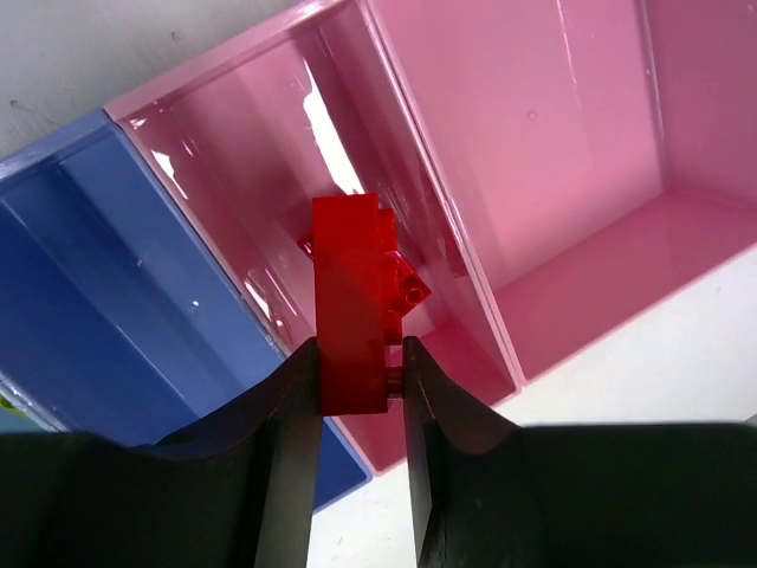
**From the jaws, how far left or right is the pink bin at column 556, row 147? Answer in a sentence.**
With respect to the gripper tips, the lateral displacement of the pink bin is 95 mm right.

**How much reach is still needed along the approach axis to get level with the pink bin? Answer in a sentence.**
For the fingertips to be even with the pink bin, the arm must advance 125 mm.

